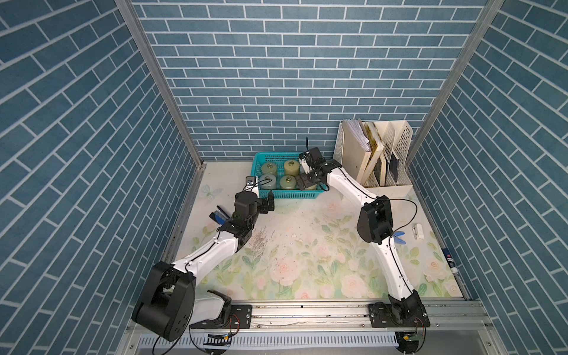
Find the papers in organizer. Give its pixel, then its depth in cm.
(355, 127), 96.3 cm
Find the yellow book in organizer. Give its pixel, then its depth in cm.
(373, 146), 94.4 cm
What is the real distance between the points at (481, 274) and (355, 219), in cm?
47.7
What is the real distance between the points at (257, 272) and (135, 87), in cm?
81.5
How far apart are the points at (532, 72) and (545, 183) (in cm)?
31.4
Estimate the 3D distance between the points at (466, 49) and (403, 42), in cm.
23.6
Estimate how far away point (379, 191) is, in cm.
103.9
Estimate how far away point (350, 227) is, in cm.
98.9
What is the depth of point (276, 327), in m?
0.74
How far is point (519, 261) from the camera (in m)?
0.64
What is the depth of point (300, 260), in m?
0.89
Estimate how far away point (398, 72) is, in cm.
89.4
